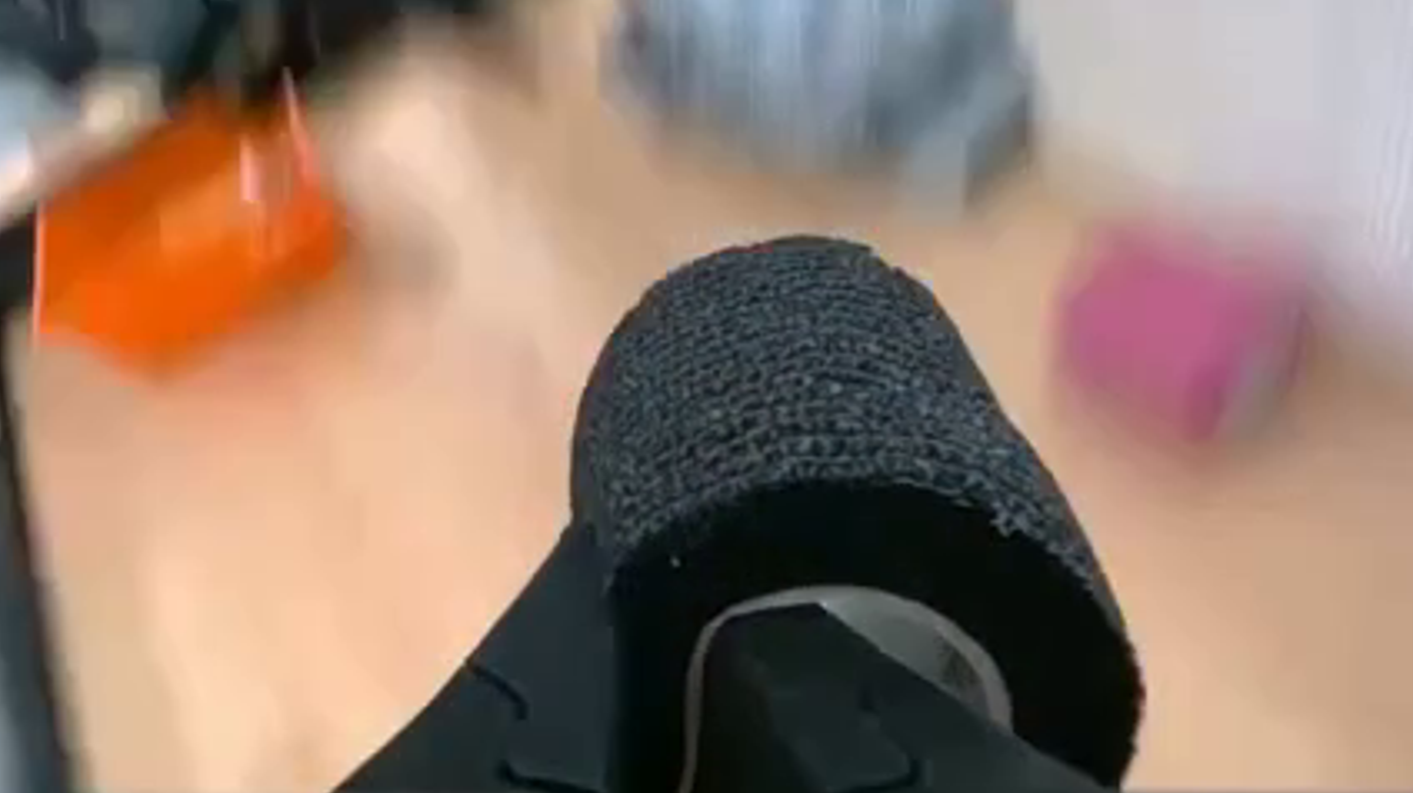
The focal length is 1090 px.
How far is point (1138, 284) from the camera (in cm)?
30.3
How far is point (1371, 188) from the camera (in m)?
0.270
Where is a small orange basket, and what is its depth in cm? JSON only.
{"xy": [184, 184], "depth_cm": 57.8}
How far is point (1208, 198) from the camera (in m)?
0.331
